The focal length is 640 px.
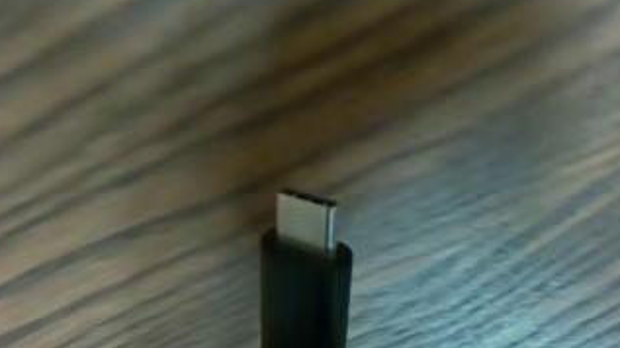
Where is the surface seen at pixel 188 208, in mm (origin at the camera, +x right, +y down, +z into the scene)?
(-23, 6, 119)

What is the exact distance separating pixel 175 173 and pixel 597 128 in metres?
0.076

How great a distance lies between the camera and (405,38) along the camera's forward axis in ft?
0.352

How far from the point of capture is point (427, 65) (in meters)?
0.109

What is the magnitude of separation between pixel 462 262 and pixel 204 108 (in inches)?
2.21

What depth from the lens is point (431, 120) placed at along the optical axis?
0.112m

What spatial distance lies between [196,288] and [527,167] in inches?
2.62

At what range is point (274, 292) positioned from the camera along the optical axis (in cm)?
8.5

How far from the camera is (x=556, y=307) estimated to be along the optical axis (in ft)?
0.403

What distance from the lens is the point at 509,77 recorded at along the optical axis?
0.109 metres

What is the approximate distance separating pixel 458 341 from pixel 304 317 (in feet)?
0.178

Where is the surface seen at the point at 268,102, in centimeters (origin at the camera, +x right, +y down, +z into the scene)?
(-0.7, -1.3, 11.2)

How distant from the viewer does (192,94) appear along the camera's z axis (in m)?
0.112

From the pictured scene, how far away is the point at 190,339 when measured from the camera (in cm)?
12.8

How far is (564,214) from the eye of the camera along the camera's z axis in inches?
4.59

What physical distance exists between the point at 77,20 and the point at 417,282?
7.8 centimetres

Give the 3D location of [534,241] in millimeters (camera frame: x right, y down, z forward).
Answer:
(42, 13, 118)

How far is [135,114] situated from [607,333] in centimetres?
10.0
